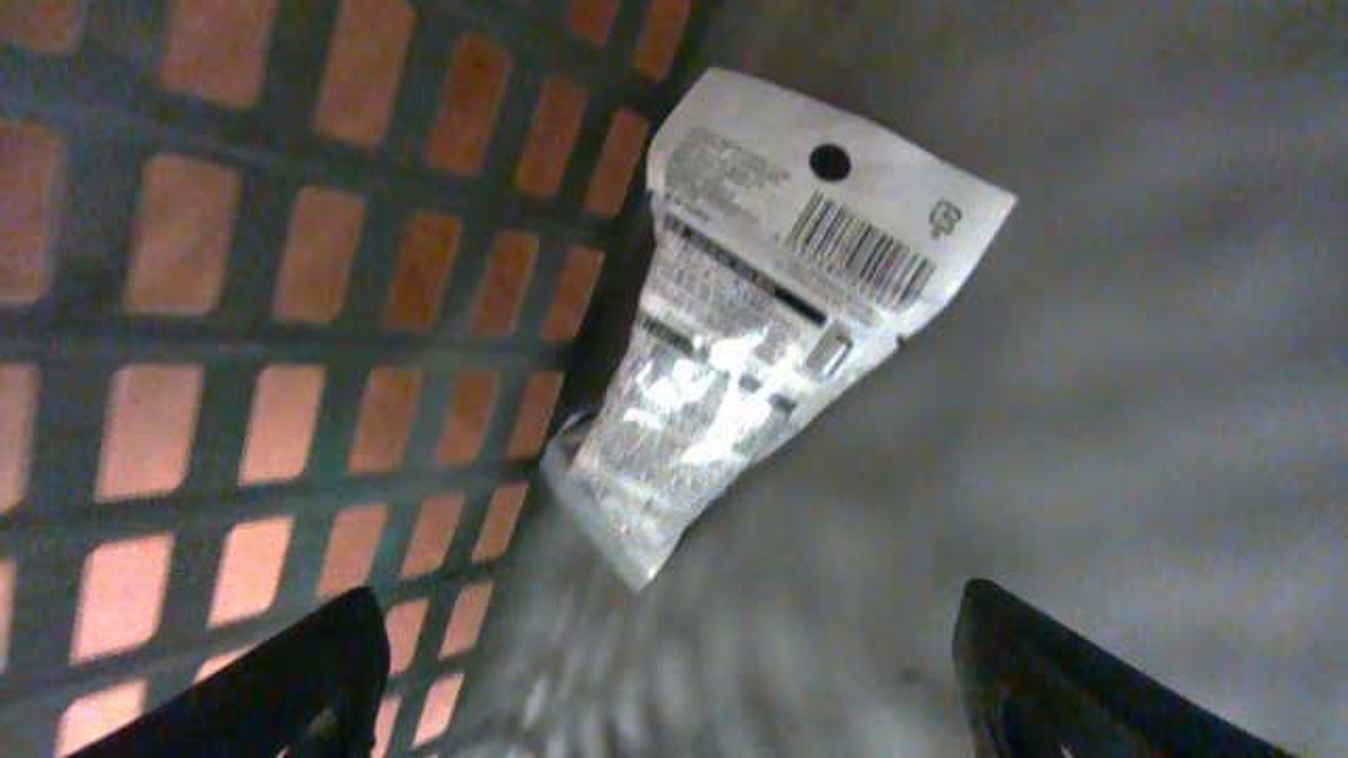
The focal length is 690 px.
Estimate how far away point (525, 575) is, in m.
0.214
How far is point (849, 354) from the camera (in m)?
0.153
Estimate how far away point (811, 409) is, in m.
0.161
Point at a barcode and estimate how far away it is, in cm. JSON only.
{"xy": [835, 238], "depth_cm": 14.6}
